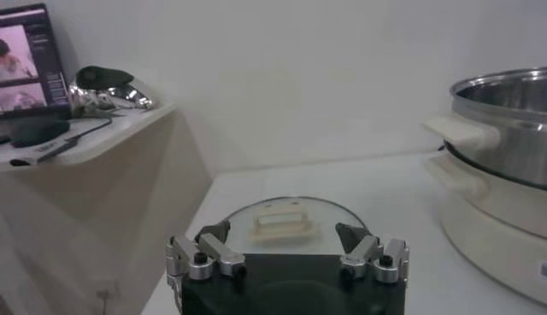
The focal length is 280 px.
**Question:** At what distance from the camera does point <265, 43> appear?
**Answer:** 25.4 inches

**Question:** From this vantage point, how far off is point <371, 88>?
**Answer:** 26.1 inches

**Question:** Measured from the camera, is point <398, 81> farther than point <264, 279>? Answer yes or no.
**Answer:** Yes

